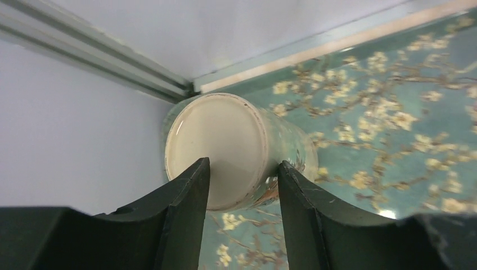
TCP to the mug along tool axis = 0.5 in.
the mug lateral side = Left.
